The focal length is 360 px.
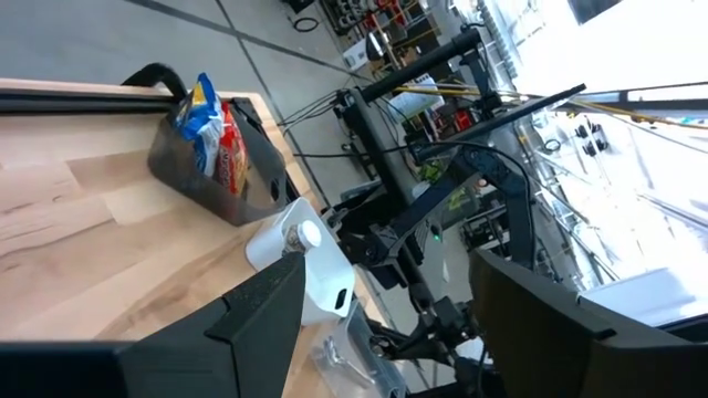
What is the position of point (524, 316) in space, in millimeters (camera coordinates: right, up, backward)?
(36, -25, -77)

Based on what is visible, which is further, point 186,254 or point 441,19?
point 441,19

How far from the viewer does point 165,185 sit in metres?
0.482

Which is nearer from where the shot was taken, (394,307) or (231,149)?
(231,149)

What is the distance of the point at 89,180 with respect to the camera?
389 mm

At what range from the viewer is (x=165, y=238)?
1.466ft

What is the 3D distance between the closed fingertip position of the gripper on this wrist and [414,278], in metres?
1.108

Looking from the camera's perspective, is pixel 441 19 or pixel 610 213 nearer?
pixel 610 213

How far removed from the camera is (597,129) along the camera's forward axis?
14.369 feet

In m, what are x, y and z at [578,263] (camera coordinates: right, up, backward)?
(2.796, -0.776, -4.504)

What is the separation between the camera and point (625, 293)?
130.54 inches

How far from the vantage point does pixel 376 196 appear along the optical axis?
1.192 metres

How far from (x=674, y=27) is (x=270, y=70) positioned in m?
3.234

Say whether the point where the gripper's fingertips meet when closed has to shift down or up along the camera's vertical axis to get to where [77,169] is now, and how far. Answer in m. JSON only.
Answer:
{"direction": "up", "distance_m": 0.054}

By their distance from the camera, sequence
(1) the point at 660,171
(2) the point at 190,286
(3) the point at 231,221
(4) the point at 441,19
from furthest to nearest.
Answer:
(4) the point at 441,19 → (1) the point at 660,171 → (3) the point at 231,221 → (2) the point at 190,286

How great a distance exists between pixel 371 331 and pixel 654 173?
14.944 feet

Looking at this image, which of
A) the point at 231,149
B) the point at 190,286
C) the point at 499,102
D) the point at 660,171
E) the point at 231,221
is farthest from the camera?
the point at 660,171

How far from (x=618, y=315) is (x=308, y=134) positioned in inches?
129.02

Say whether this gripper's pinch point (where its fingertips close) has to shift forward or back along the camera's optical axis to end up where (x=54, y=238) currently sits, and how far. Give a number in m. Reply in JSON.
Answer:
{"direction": "forward", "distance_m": 0.226}

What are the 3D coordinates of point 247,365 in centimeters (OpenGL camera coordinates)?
(-2.0, -3.0, -6.5)

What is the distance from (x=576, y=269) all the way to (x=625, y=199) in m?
1.014

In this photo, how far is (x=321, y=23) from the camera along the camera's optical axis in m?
5.295

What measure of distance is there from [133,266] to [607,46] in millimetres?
4268

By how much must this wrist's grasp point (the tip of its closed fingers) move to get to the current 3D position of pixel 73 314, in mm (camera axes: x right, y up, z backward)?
(-268, -83, -213)

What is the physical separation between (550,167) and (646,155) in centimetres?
101.7

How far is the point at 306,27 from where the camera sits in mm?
4686

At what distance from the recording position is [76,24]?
4.933 ft
